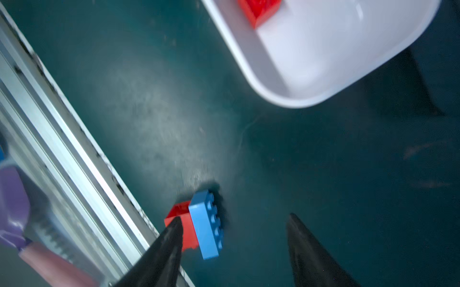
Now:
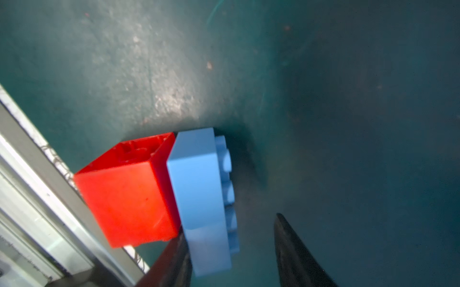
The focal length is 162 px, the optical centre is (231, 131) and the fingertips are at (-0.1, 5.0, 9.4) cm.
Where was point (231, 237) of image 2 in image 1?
[218, 238]
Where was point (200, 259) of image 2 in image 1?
[204, 251]
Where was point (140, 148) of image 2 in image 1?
[183, 207]
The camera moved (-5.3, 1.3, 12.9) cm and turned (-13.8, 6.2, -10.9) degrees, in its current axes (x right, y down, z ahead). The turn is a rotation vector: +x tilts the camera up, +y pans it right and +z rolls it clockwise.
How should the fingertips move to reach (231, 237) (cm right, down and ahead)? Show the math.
In image 1: (218, 238)
Lens distortion: small, but non-square pixels can throw off triangulation
Estimated depth ≈ 7.8 cm
Right of the camera ≈ 0.0 cm
Down from the camera ≈ 4.8 cm
Offset = (right, down, depth) - fingertips = (0.0, 4.8, 7.8) - (-0.1, 5.0, 9.4) = (0.1, -0.2, -1.6) cm
Would the fingertips close on that exact spot? maybe
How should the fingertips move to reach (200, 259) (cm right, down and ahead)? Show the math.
In image 1: (204, 251)
Lens distortion: small, but non-square pixels can throw off triangulation
Estimated depth ≈ 7.5 cm
Right of the camera ≈ -1.5 cm
Down from the camera ≈ 5.6 cm
Offset = (right, down, depth) - fingertips = (-1.5, 5.6, 7.5) - (-0.1, 5.0, 9.4) = (-1.4, 0.6, -1.9) cm
Would the fingertips close on that exact spot? yes
